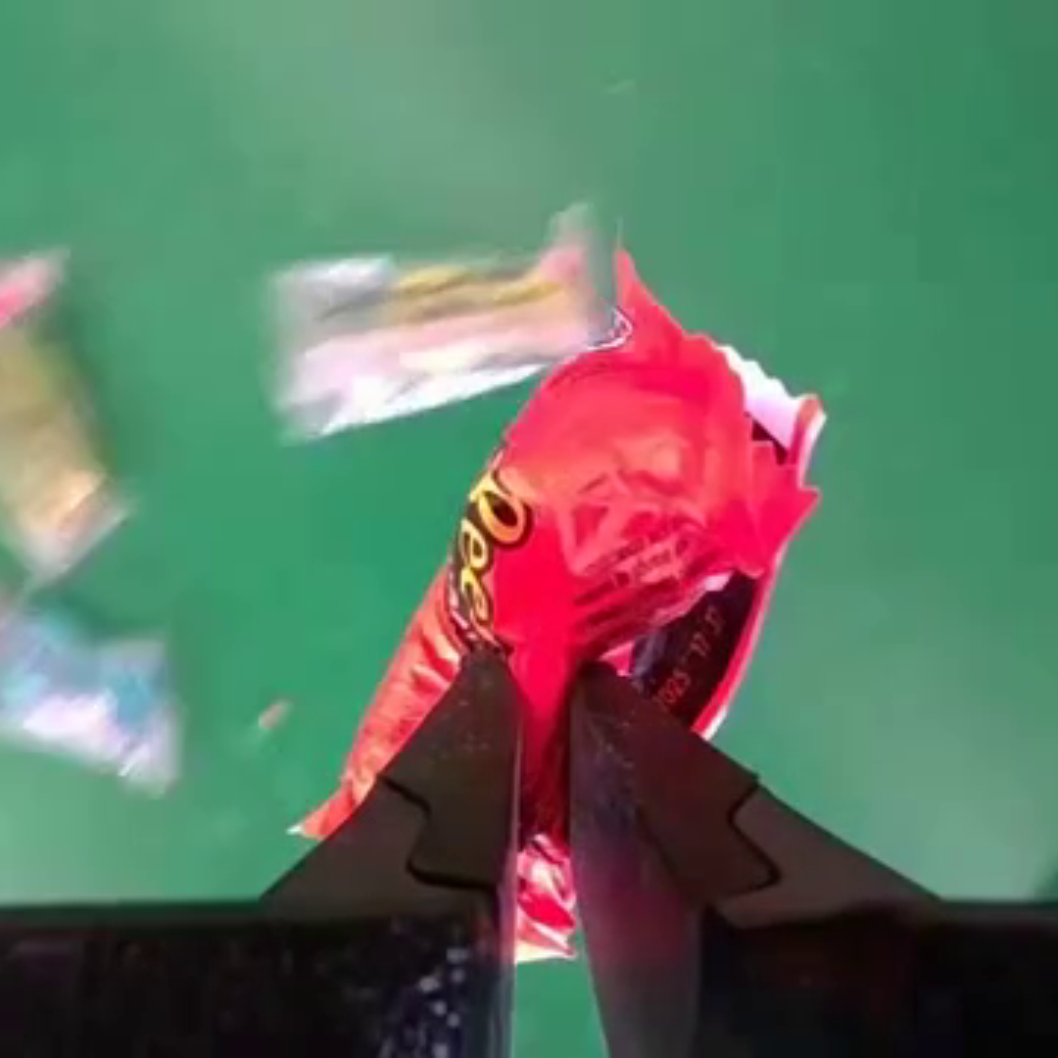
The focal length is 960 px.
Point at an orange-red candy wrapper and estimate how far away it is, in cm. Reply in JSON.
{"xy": [639, 501], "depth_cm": 9.8}
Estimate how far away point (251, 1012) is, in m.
0.04
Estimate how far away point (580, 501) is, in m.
0.10
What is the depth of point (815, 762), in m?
0.23
